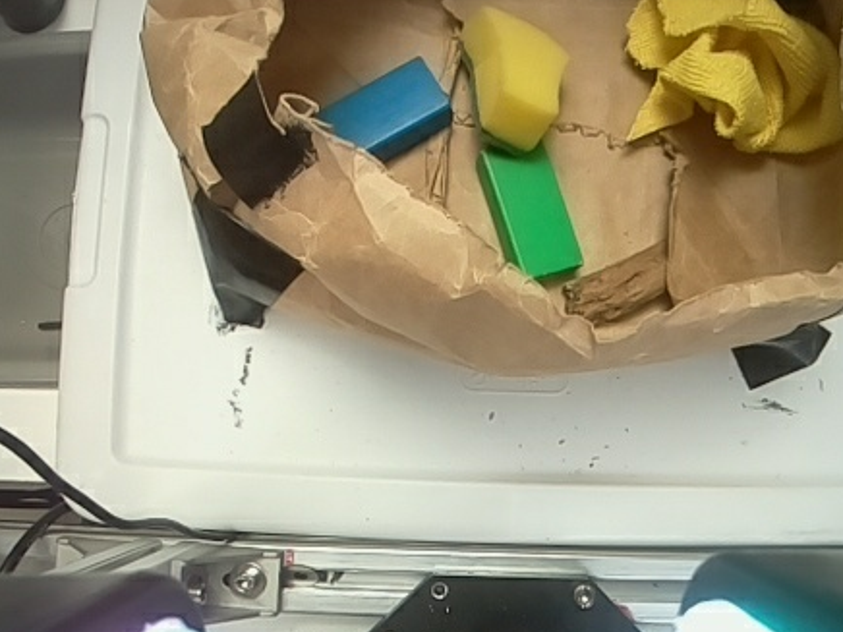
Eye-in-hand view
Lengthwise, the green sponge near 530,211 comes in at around 6 cm.
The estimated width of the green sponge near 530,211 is 3 cm.
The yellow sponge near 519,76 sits 25 cm from the camera.
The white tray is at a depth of 28 cm.
